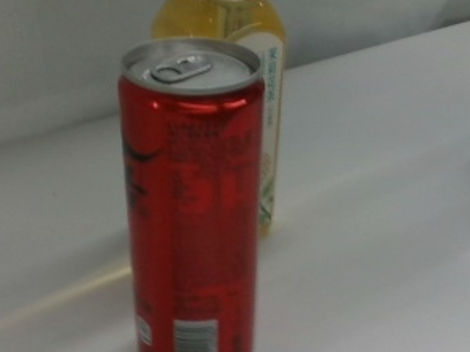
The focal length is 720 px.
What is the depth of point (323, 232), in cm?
41.4
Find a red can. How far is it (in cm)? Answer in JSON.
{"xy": [193, 89], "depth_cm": 24.2}
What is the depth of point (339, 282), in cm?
38.0
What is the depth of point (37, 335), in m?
0.350
